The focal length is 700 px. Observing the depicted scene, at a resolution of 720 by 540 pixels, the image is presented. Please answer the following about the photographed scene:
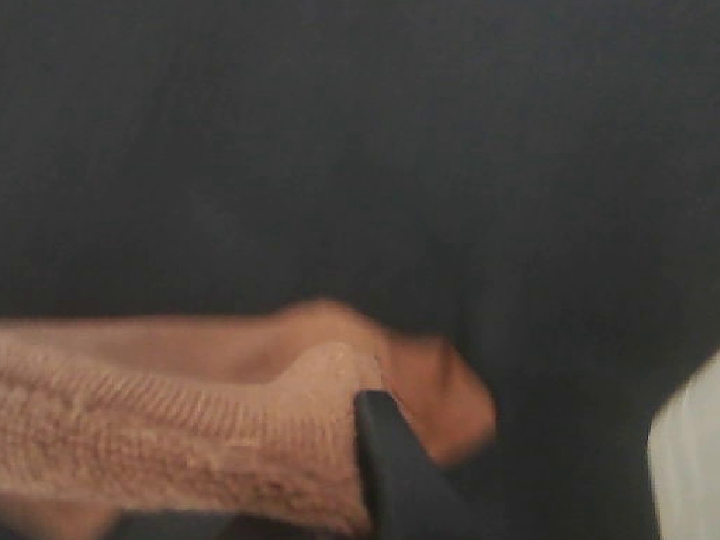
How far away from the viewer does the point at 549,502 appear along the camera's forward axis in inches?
15.59

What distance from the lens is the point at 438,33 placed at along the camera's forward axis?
51.1cm

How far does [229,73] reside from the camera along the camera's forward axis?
1.610ft

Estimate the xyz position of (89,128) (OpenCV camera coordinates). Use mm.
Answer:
(-181, -95, 469)

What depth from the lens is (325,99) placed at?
48.4 centimetres

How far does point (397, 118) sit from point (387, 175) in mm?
44

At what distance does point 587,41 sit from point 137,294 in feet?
1.179

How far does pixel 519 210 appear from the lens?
1.492ft

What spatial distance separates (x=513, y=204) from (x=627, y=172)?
81mm

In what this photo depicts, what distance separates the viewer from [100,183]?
45.4cm

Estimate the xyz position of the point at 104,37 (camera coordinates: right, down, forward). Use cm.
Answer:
(-18.2, -16.6, 50.0)

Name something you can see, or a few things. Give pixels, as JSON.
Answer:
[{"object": "towel", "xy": [110, 431]}]

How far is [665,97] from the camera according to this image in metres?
0.494

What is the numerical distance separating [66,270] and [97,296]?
1.05 inches

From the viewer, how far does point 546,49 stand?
0.508 m
